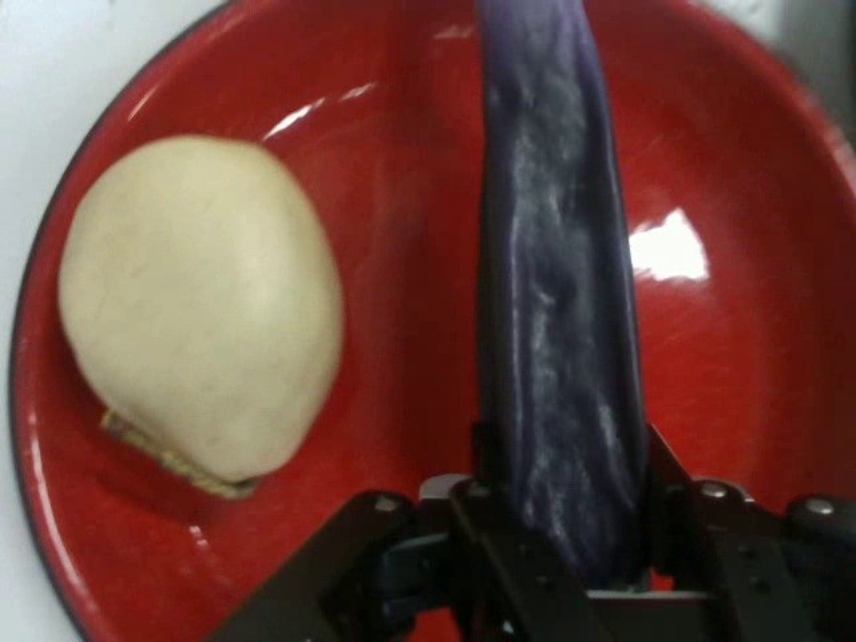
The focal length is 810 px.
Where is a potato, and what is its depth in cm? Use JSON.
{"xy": [201, 308], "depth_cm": 19.0}
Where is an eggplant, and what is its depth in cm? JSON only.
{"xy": [562, 308], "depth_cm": 16.0}
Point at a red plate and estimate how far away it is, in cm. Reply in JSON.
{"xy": [388, 147], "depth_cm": 25.4}
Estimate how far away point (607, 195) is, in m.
0.165
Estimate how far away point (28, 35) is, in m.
0.244
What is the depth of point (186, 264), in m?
0.190
